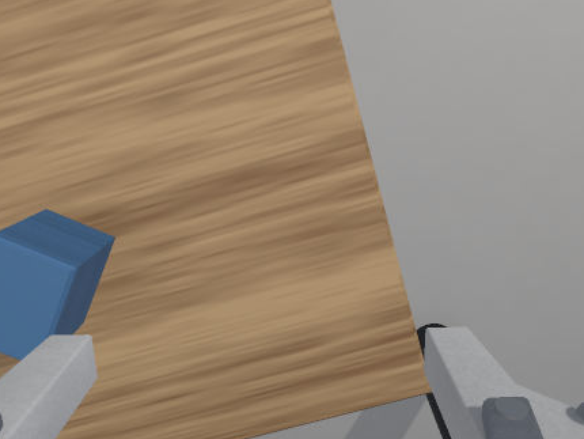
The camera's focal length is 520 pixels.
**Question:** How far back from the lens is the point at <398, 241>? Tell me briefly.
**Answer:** Roughly 91.0 centimeters from the viewpoint.

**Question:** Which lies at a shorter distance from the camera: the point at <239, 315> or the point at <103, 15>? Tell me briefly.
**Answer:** Closer: the point at <103, 15>

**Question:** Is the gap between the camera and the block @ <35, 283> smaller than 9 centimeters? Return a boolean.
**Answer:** false

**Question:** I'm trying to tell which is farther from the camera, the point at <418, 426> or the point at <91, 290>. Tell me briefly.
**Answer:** The point at <418, 426>, it's more distant.

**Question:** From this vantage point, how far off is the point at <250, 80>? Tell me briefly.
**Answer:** The camera is 19.4 centimeters from the point at <250, 80>.

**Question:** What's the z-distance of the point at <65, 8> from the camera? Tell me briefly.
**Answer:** It's roughly 19.0 centimeters from the lens.

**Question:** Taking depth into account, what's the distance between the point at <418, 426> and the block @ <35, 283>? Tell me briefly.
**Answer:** Estimated: 97.1 centimeters.

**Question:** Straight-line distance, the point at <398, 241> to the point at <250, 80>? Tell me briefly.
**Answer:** Close to 75.0 centimeters.

